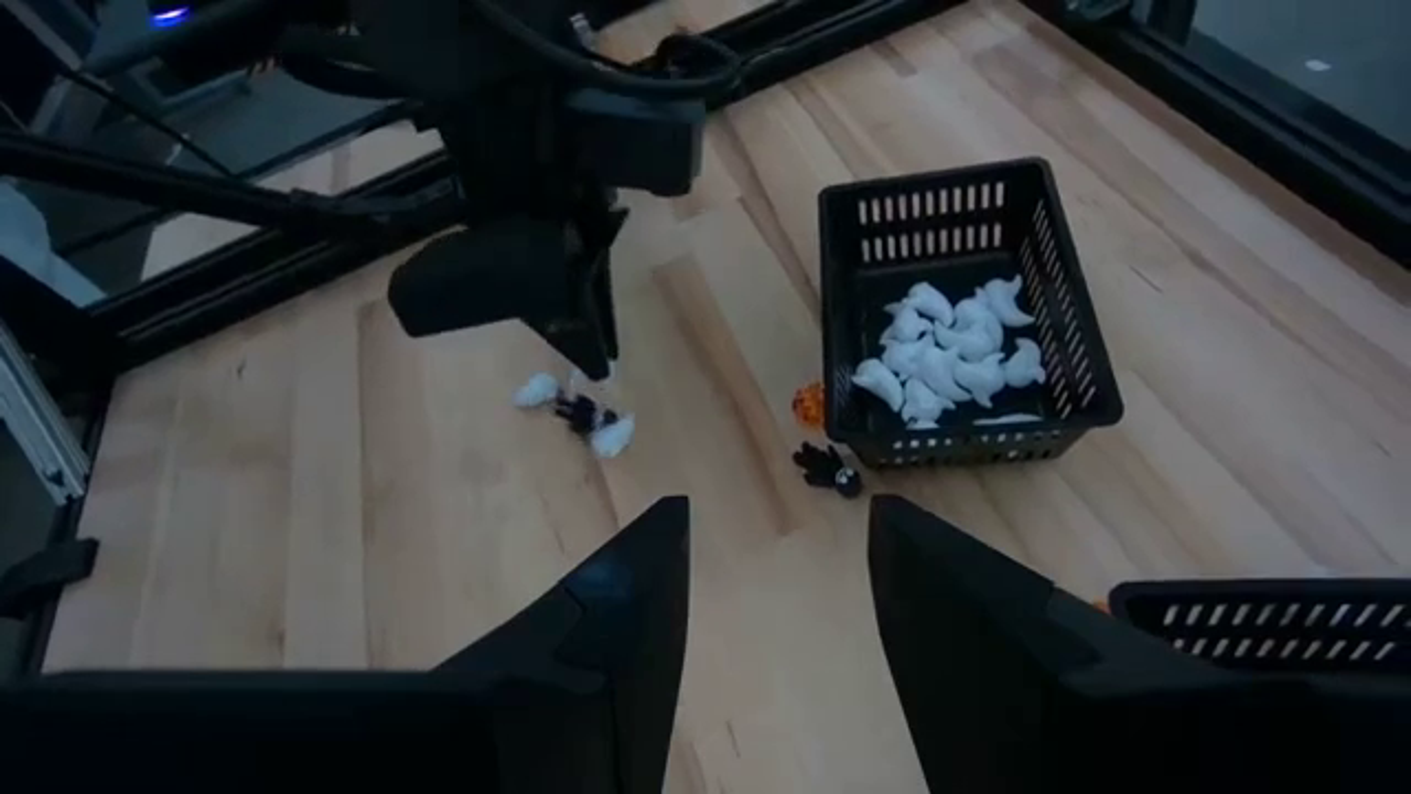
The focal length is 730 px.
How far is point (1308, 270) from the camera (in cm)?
34.5
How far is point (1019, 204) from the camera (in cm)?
36.7
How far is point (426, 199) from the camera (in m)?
0.525
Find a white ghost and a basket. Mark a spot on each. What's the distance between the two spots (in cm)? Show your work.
White ghost: at (874, 376), depth ≈ 35.2 cm
Basket: at (962, 228), depth ≈ 38.2 cm
Offset across the image ≈ 9.6 cm
Depth offset = 38.2 − 35.2 = 3.0 cm
Total distance = √(offset across the image² + depth offset²) = √(9.6² + 3.0²) = 10.1 cm
